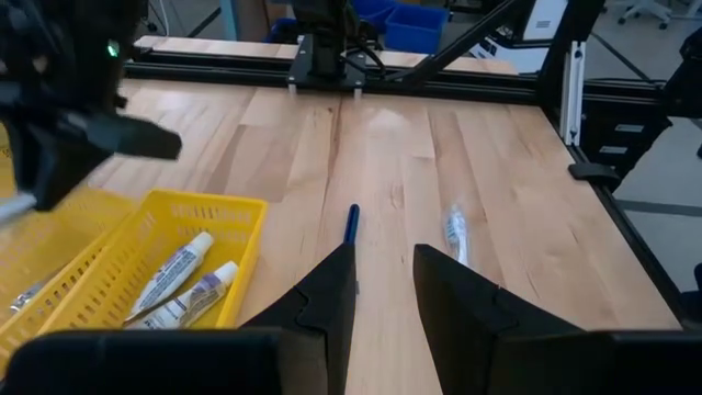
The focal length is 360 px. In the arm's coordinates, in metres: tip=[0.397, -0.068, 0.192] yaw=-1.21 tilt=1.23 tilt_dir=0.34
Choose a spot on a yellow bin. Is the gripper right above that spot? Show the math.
Yellow bin: pixel (177, 214)
Spot straight below the gripper: below the image
Gap right in the image ≈ -0.168 m
Gap up in the image ≈ 0.176 m
Image right, in the arm's axes = (cos(yaw), sin(yaw)) = (cos(-1.21), sin(-1.21)) = (0.353, -0.936)
Image up, in the arm's axes = (-sin(yaw), cos(yaw)) = (0.936, 0.353)
Move = gap right * image right + gap up * image up = -0.168 * (0.353, -0.936) + 0.176 * (0.936, 0.353) = (0.105, 0.219) m
New position = tip + move = (0.397, -0.068) + (0.105, 0.219) = (0.502, 0.151) m
Distance to move = sqrt(0.105^2 + 0.219^2) = 0.243 m
Lined up (within 0.02 m)? 0.243 >= 0.02, so no
